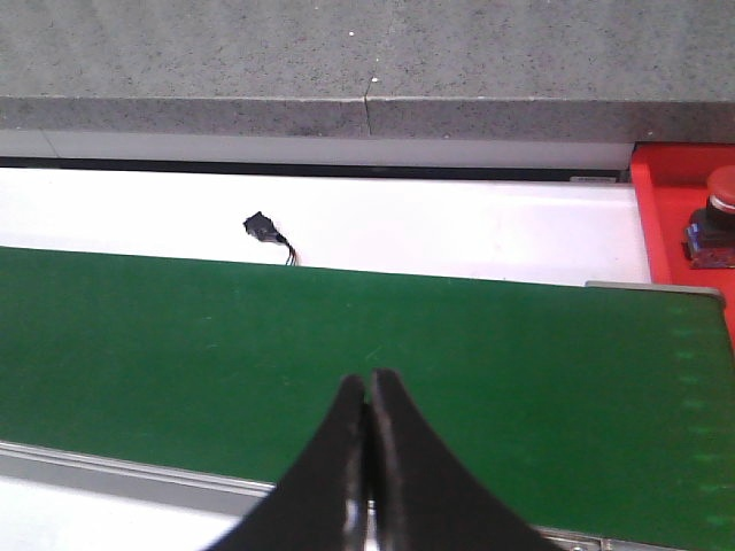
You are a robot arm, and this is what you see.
(1) How far laterally do the gripper fingers have to travel to be aligned with the red tray @ 678,211?
Solution: 0.254 metres right
(2) What's the distance to the red tray @ 678,211 from the camera position?
Solution: 0.472 metres
(3) Approach-axis distance from fingertips to the green belt @ 346,357, please.
Solution: 0.204 metres
(4) The gripper needs to line up with the red button @ 718,211; what side-to-side move does that take?
Solution: 0.240 metres right
(5) How far forward is the red button @ 718,211, measured from the fingertips along where the gripper points?
Solution: 0.286 metres
